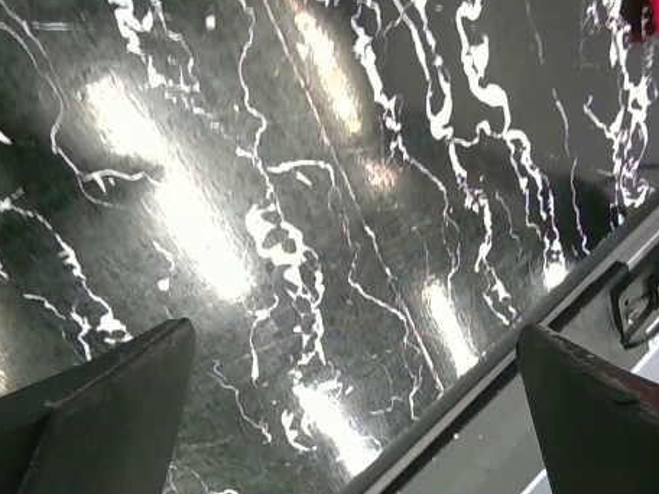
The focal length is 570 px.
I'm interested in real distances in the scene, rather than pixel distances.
What's the straight distance from the spot at pixel (84, 244) over to the spot at pixel (15, 491)? No need to be exact.
Answer:
20 centimetres or so.
Work out whether the spot at pixel (100, 314) or the spot at pixel (603, 25) is the more distant one.
Answer:
The spot at pixel (603, 25), I'd say.
Depth reading at the spot at pixel (68, 145)? No need to be exact.
Answer:
Roughly 25 centimetres.
For this image, determine the depth of the spot at pixel (606, 179). No need to be exact.
Answer:
I'd say 45 centimetres.
Compare the spot at pixel (84, 244) with the spot at pixel (15, 491): which one is closer to the camera?
Answer:
the spot at pixel (15, 491)
